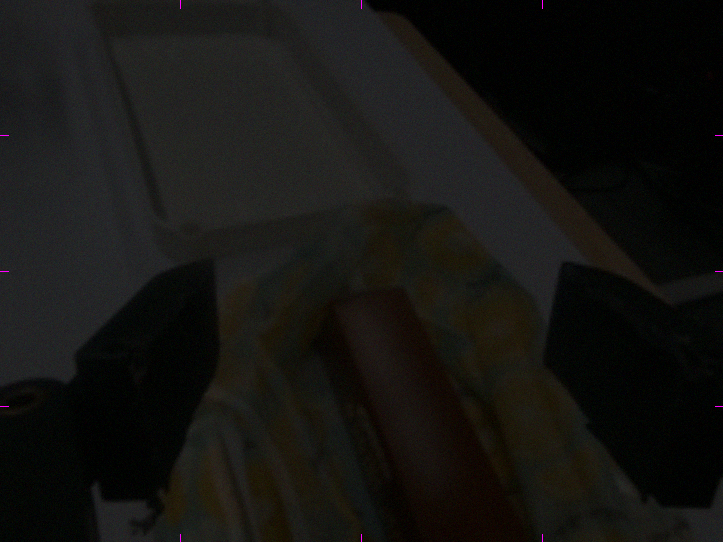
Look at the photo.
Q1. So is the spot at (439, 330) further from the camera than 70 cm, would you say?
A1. no

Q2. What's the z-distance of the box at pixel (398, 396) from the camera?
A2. 25.5 cm

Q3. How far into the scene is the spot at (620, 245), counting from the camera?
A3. 155.3 cm

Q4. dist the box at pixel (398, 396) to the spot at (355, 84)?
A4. 39.5 cm

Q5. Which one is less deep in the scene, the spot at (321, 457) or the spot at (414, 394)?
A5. the spot at (321, 457)

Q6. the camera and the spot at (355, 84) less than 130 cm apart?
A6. yes

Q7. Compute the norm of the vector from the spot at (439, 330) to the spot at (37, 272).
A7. 26.2 cm

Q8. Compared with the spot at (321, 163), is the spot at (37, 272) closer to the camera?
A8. yes

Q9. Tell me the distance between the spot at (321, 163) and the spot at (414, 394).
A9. 25.1 cm

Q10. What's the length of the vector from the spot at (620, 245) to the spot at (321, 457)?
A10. 158.0 cm

